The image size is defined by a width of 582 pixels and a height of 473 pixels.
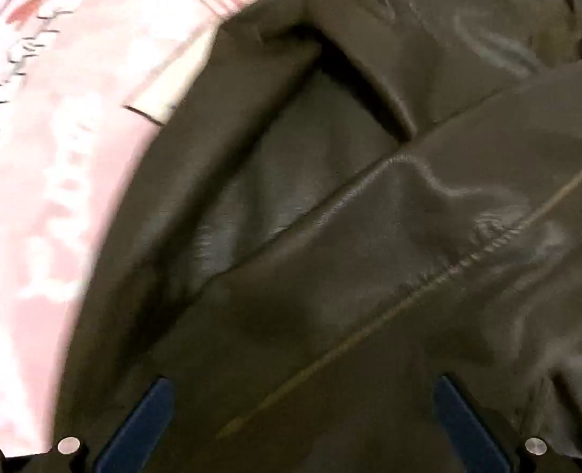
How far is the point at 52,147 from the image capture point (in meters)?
0.186

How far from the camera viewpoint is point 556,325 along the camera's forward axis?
0.149 meters

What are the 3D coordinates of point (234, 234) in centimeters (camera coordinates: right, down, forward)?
(-3.0, -0.1, 17.3)

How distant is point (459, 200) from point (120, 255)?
0.177 m

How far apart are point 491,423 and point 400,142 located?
156 millimetres

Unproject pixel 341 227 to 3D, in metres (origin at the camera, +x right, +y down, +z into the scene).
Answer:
(0.026, -0.005, 0.166)

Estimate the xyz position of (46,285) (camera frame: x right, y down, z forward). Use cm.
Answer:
(-15.8, 2.5, 16.7)

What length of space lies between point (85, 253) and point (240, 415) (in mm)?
131

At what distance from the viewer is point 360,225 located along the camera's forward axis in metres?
0.168

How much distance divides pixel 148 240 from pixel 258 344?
0.248ft

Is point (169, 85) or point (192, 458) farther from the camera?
point (169, 85)

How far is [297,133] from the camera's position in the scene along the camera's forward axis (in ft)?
0.605

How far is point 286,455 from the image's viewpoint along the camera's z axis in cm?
14.2

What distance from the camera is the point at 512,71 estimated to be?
0.630 feet

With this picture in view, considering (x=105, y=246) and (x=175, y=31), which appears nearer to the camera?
(x=105, y=246)

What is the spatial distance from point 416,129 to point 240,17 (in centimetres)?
14.3

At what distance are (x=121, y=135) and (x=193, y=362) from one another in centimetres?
14.8

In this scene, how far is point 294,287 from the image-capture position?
161 millimetres

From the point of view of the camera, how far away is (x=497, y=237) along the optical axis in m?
0.162

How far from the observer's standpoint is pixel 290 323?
160 millimetres
